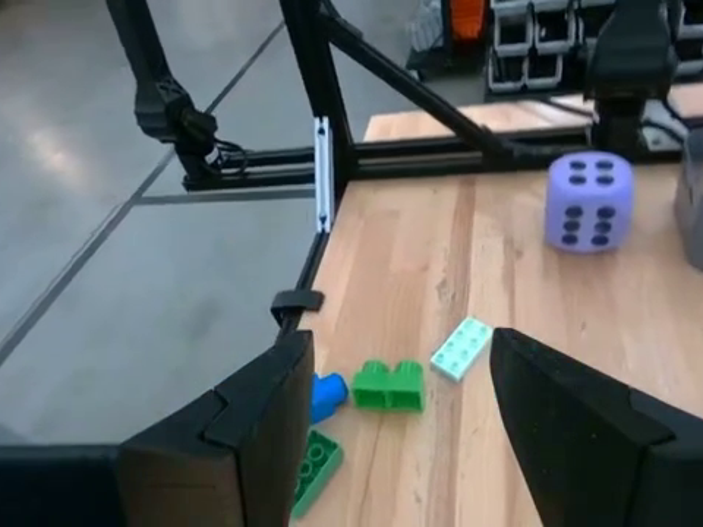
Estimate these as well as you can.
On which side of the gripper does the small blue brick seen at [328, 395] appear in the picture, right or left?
left

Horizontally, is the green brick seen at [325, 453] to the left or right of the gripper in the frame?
left

